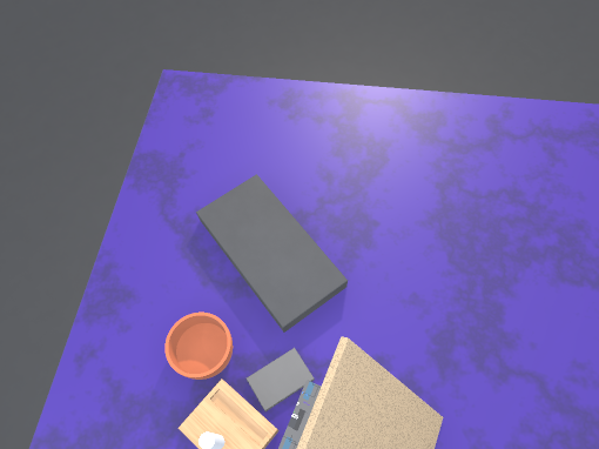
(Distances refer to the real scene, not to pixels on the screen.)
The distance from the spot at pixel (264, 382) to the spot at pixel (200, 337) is 0.095m.
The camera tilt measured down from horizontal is 61 degrees.
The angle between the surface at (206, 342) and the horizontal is 0 degrees.
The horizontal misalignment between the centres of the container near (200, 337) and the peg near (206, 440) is 0.107m.
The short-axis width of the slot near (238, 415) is 0.015m.
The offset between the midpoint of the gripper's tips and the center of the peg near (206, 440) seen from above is 0.103m.
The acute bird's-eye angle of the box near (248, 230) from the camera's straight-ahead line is 33 degrees.
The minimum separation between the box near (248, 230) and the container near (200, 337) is 0.051m.
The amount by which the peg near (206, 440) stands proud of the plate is 0.049m.
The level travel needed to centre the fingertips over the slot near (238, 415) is 0.094m.
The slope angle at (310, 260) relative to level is 0 degrees.
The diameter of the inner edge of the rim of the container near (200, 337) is 0.067m.
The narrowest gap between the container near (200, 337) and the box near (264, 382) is 0.027m.
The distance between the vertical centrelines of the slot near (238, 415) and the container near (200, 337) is 0.091m.
